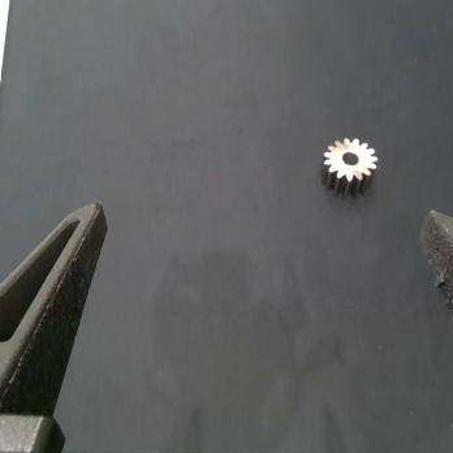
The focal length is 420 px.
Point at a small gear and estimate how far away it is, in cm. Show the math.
Pixel: (349, 168)
Opposite edges: (345, 194), (352, 139)
Apparent span = √((352 − 345)² + (194 − 139)²) = 55 px
Physical span ≈ 5.5 cm
Depth = focal length × physical span / apparent span = 420 × 5.5 / 55 = 42.0 cm
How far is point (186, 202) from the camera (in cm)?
43.2
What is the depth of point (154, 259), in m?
0.403
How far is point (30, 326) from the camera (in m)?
0.078
